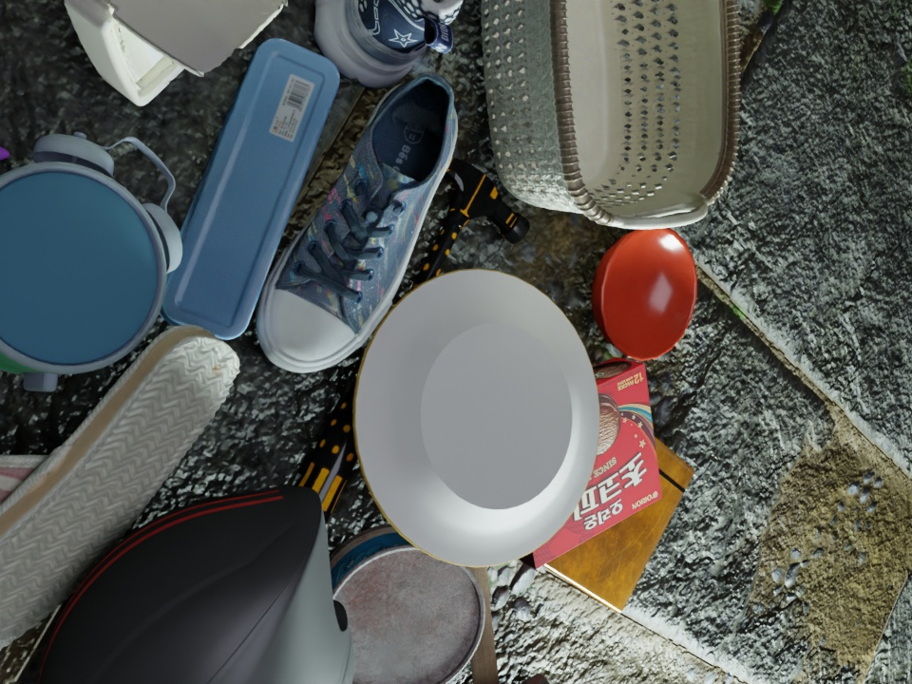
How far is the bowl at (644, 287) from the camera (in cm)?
79.4
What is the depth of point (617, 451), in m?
0.744
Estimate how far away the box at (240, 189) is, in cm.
60.1
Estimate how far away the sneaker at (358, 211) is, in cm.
60.6
